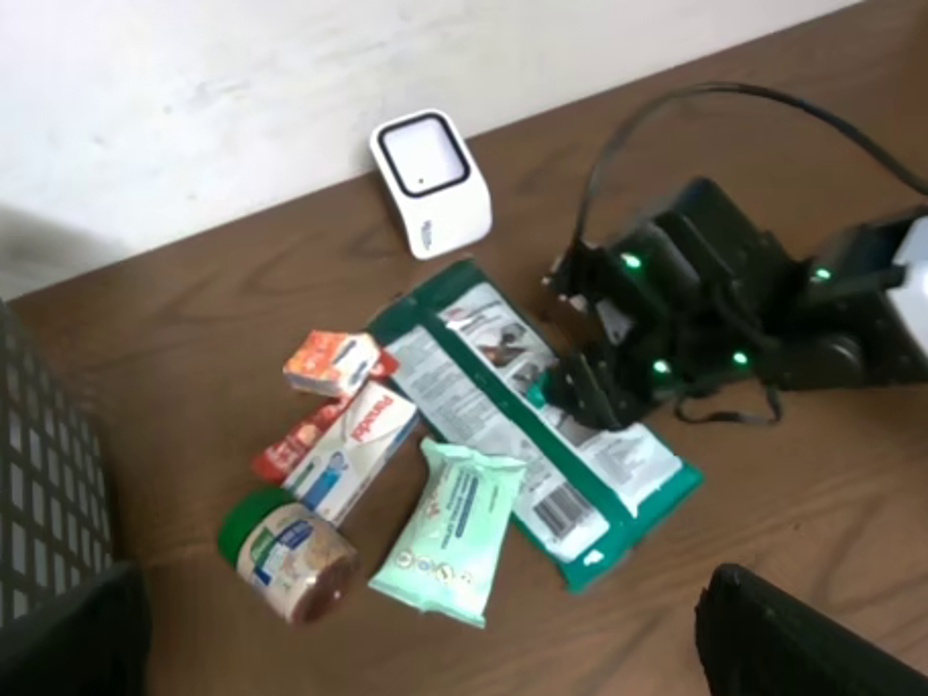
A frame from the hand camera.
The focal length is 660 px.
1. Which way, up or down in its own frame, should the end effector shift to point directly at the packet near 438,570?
down
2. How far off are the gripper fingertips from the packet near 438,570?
about 0.396 m
